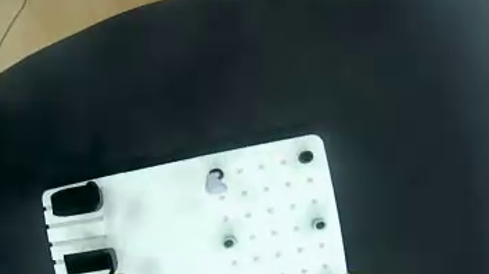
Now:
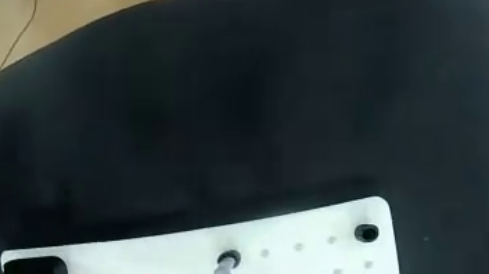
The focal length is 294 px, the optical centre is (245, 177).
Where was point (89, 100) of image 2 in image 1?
[113, 75]
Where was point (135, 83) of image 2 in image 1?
[148, 62]
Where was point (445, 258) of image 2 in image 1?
[371, 180]
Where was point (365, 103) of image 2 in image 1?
[307, 73]
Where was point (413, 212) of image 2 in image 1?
[342, 146]
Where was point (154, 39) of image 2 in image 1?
[160, 31]
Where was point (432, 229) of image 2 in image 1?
[359, 158]
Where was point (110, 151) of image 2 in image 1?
[131, 109]
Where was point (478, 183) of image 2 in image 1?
[398, 129]
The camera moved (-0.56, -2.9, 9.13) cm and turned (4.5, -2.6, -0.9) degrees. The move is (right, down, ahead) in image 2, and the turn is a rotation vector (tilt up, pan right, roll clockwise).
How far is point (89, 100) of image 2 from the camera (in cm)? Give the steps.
Match in image 1: (113, 75)
Lens distortion: too large to triangulate
Depth by eye ≈ 19.7 cm
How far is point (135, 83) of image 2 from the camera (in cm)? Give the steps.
Match in image 1: (148, 62)
Lens distortion: too large to triangulate
Depth by eye ≈ 19.5 cm
